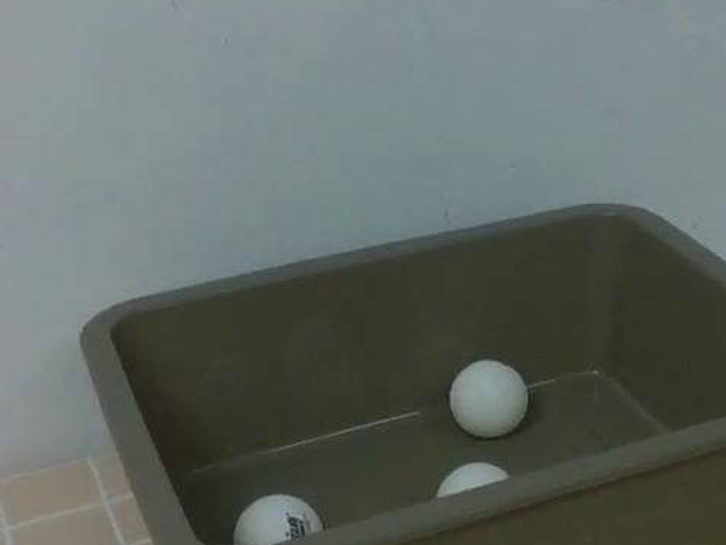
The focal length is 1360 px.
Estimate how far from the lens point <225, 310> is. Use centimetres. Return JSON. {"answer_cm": 67.2}
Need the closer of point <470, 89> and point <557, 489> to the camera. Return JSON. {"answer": "point <557, 489>"}
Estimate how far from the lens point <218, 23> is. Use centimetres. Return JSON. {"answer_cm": 64.3}
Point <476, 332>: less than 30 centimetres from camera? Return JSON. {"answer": false}
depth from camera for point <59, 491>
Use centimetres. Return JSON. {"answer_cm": 69.4}
